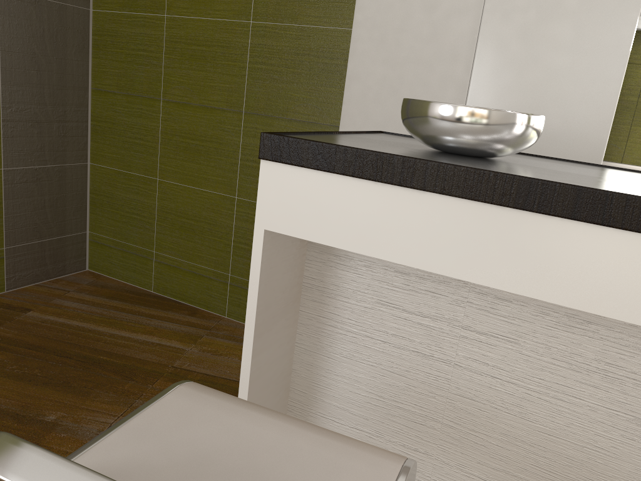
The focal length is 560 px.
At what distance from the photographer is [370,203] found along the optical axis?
3.37 feet

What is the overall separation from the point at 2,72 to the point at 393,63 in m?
1.86

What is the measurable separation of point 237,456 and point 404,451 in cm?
69

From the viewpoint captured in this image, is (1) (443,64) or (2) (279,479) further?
(1) (443,64)

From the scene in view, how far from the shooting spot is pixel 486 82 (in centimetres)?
217

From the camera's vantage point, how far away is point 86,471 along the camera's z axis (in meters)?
0.52

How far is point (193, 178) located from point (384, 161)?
208 centimetres

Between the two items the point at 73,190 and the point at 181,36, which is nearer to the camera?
the point at 181,36

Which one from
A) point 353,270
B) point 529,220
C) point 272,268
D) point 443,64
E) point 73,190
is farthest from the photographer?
point 73,190

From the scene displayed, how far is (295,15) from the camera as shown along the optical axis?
2483 millimetres

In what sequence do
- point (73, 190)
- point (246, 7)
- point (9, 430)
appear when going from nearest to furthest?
point (9, 430) < point (246, 7) < point (73, 190)

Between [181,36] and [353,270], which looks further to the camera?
[181,36]

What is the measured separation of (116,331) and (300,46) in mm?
1593

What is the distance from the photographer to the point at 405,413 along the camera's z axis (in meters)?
1.30

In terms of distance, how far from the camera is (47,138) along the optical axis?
296 cm

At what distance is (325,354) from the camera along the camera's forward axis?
1.38 metres

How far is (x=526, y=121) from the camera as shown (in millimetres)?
1112

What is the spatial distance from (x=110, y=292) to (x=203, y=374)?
3.38ft

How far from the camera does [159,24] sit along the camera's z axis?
283 centimetres

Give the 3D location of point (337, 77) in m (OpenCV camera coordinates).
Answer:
(0.07, -0.72, 2.45)

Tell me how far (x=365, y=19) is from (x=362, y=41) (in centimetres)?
9

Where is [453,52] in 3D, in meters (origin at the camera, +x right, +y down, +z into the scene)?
(0.53, -0.75, 2.21)

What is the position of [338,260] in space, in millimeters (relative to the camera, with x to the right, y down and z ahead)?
(44, 47, 1311)
